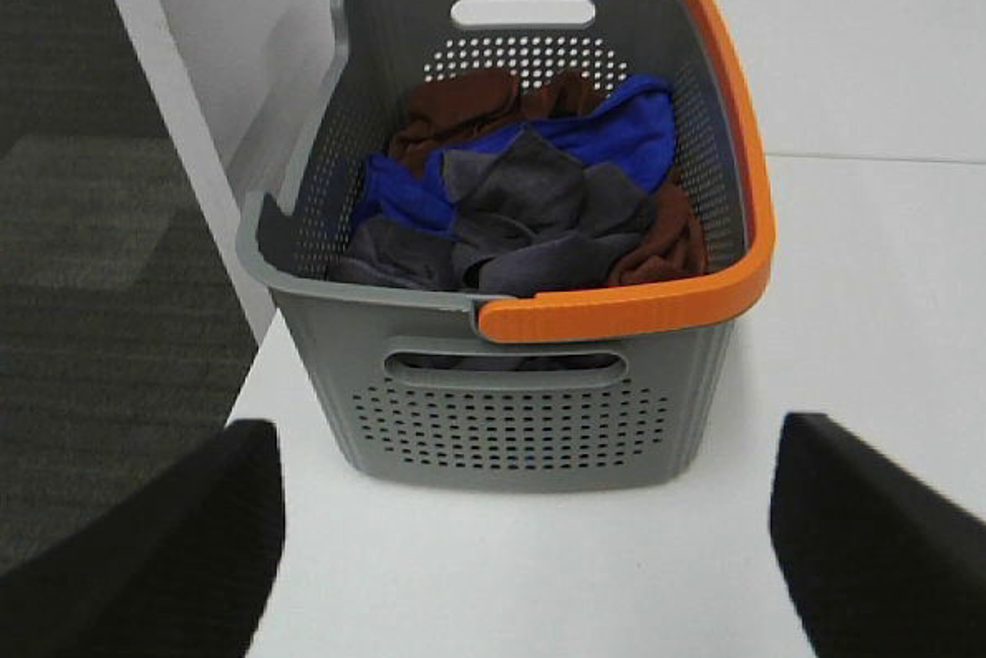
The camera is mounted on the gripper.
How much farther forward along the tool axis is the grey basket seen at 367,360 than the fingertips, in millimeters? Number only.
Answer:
263
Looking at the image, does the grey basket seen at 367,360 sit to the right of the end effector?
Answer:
No
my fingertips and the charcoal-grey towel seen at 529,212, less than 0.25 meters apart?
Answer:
No
